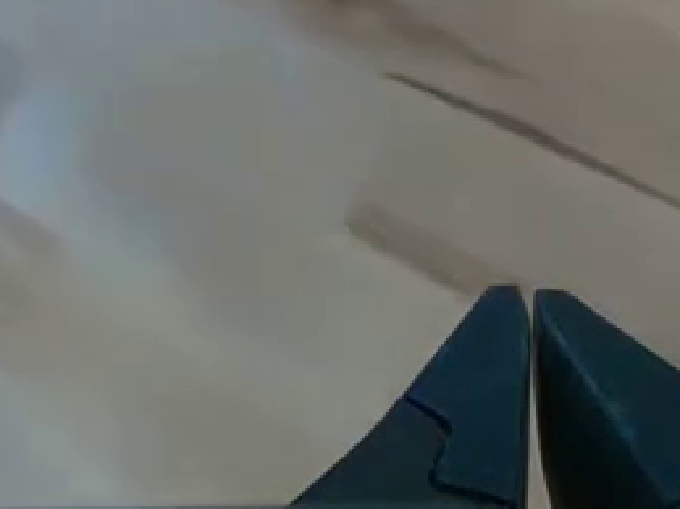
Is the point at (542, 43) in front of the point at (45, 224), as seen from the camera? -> Yes.
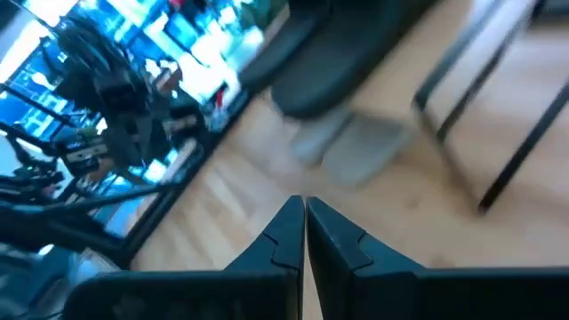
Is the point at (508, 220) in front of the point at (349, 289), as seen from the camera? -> No.
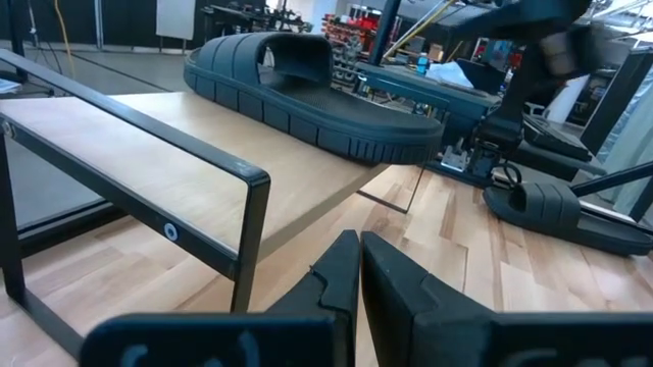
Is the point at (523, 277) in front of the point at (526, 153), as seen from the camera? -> Yes.
